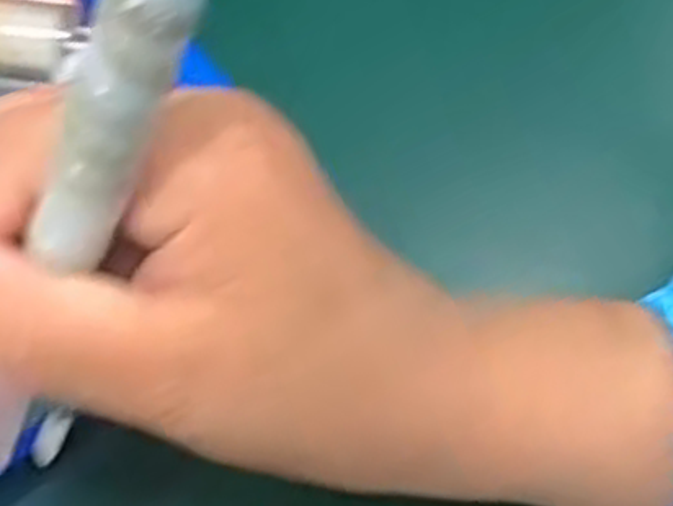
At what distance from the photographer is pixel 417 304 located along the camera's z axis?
0.852 ft

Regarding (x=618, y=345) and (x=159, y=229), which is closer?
(x=159, y=229)

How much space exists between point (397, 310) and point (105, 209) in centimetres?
6.6

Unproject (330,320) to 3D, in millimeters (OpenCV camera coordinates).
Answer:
(-1, 14, 241)

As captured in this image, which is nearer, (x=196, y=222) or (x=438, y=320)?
(x=196, y=222)

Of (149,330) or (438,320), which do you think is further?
(438,320)

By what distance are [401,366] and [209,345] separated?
0.041m

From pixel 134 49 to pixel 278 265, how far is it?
0.057m

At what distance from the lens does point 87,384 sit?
23.2 cm

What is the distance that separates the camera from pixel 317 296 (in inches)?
9.44

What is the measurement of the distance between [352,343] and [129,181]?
5.6 cm

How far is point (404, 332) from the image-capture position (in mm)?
251

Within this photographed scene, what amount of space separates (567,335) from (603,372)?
1.2 cm

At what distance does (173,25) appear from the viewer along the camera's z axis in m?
0.196

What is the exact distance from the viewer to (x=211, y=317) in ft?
0.771

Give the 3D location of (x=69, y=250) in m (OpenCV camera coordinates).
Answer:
(-0.052, 0.000, 0.229)

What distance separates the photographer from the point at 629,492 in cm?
28.1

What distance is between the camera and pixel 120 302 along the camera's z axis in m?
0.231

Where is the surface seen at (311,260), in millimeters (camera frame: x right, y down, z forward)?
(-5, 1, 239)

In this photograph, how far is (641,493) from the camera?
281 mm

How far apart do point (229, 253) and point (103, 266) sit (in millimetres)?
26
